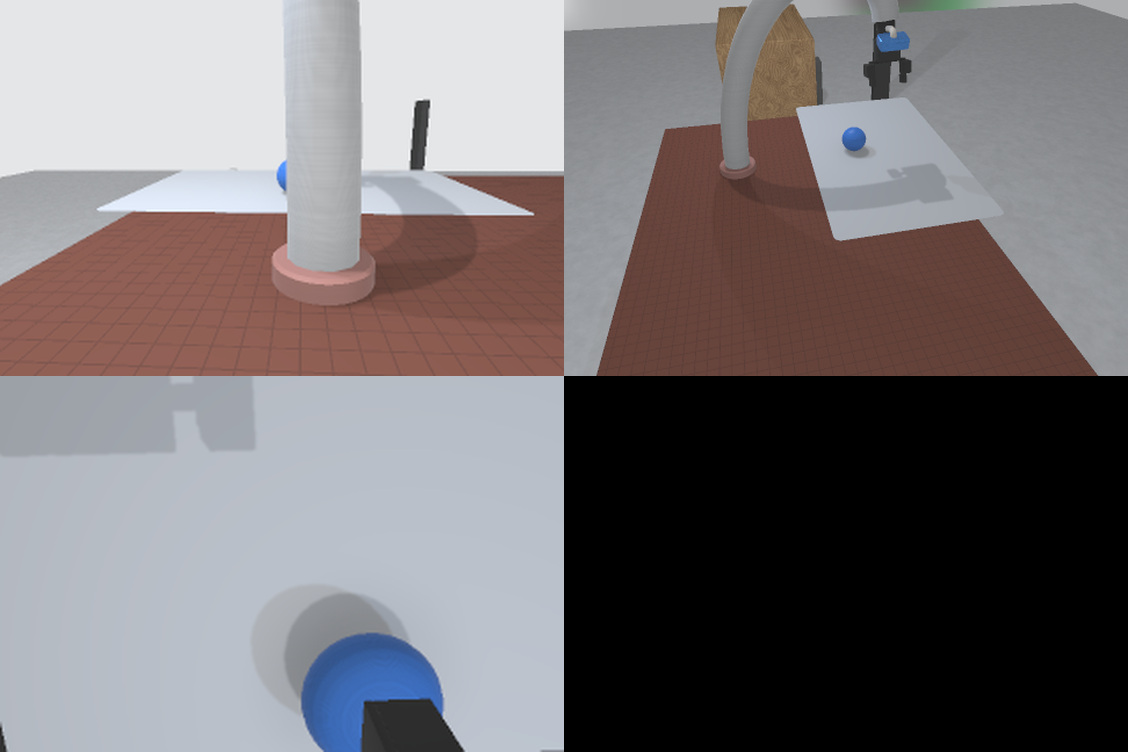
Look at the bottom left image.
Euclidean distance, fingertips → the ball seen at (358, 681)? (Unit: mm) 157mm
